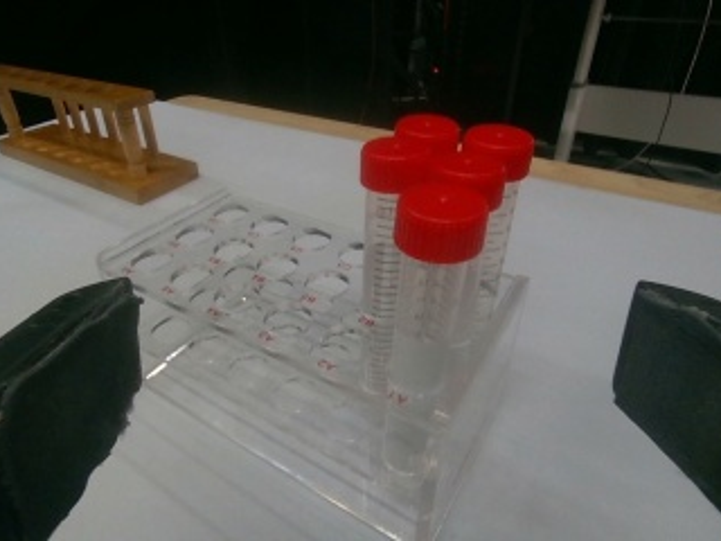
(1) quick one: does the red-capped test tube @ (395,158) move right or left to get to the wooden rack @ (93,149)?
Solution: left
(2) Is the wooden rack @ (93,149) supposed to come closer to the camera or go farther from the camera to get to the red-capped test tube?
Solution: closer
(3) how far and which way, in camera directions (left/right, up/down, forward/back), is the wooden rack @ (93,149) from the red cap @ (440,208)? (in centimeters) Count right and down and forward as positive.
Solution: (-25.5, -10.5, +37.1)
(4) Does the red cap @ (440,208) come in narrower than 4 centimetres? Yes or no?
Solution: Yes.
